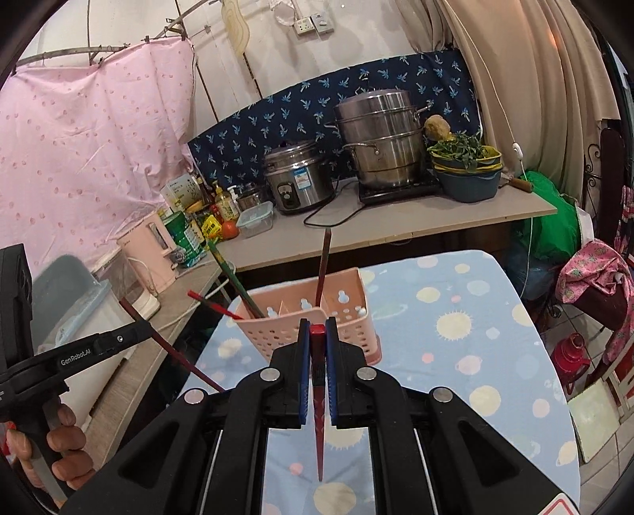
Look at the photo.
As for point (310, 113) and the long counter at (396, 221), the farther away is point (310, 113).
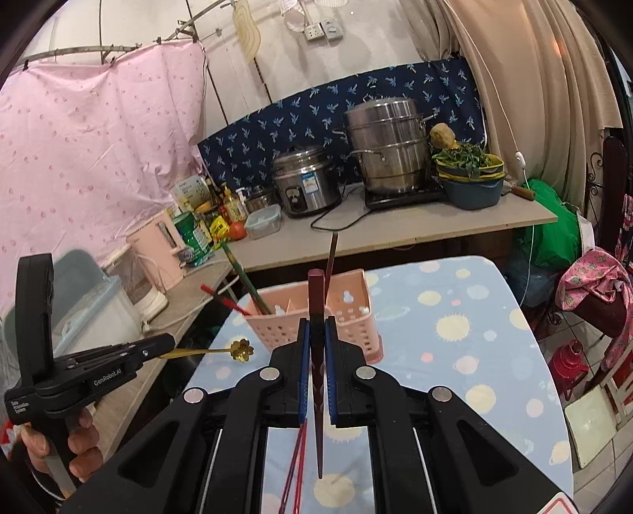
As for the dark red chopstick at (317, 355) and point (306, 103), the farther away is point (306, 103).
